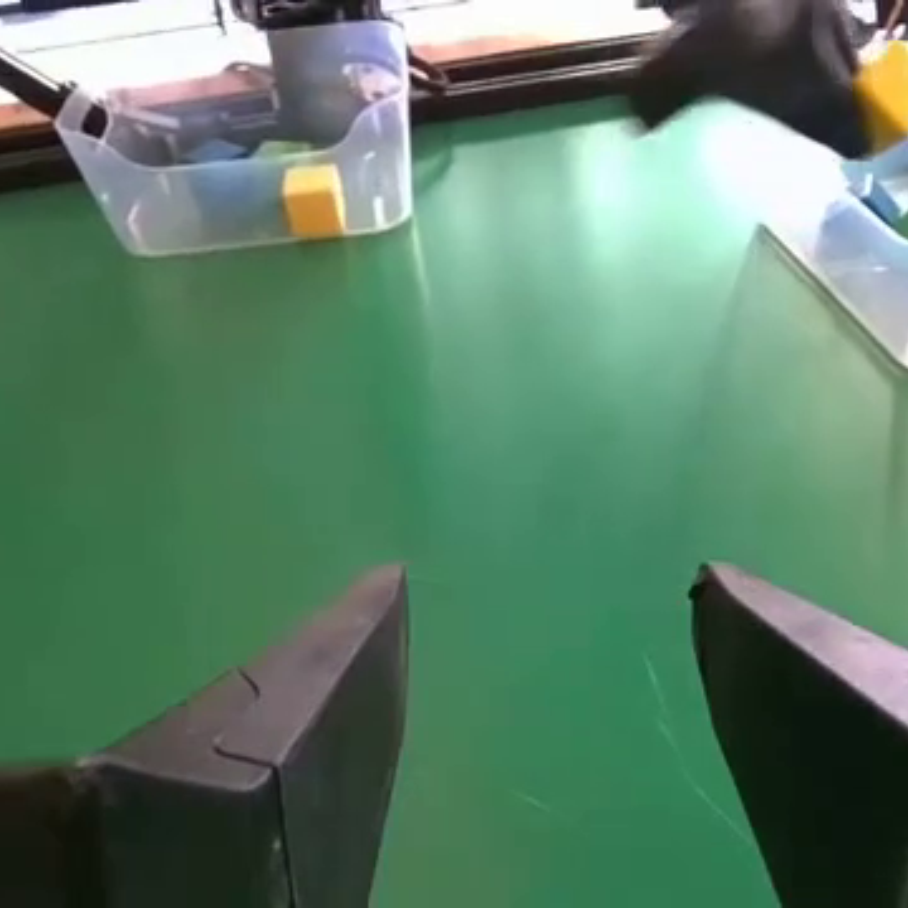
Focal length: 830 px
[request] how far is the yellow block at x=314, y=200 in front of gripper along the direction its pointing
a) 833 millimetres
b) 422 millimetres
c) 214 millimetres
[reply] b
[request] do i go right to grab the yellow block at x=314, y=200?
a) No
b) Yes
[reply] a
